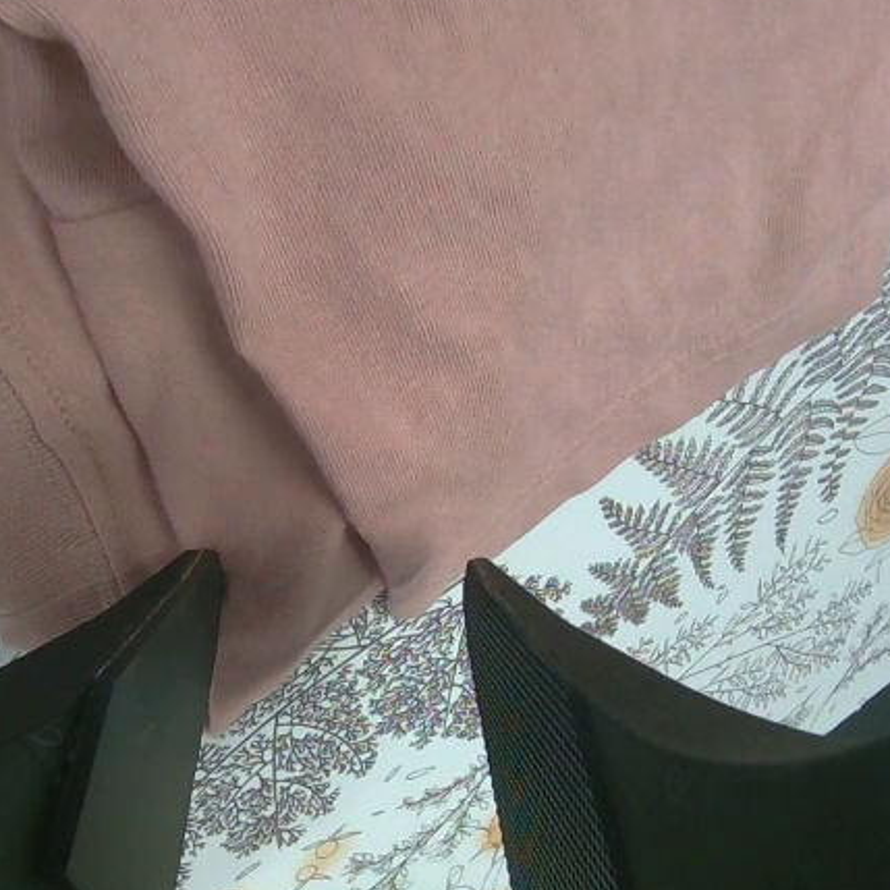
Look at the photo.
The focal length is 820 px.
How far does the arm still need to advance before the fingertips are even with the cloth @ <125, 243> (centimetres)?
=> approx. 2.0 cm
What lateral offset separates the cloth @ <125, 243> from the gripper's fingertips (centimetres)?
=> left by 3.0 cm
